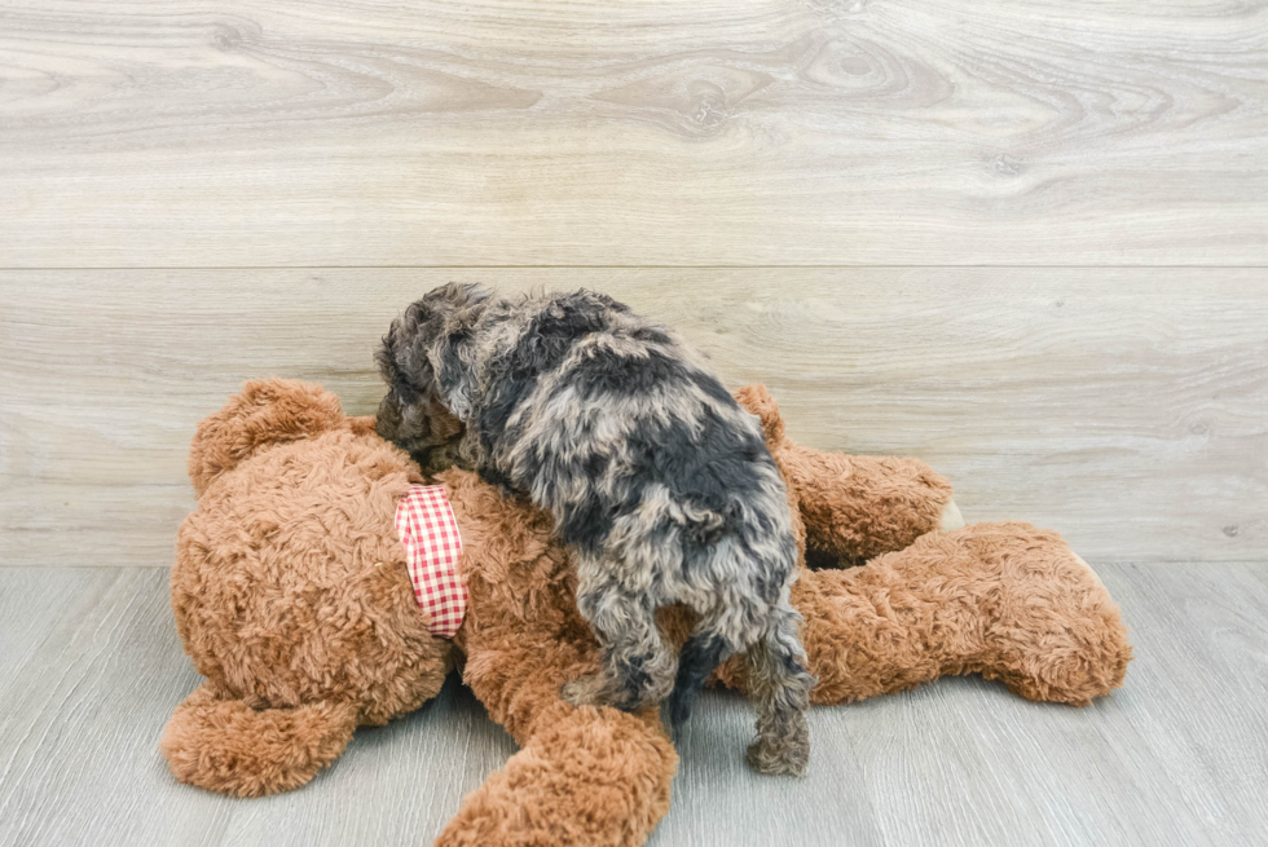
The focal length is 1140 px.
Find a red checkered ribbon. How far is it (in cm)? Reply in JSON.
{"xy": [432, 556], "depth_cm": 76.9}
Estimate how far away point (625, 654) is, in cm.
69.8
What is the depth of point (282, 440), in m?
0.848
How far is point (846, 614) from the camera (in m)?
0.833
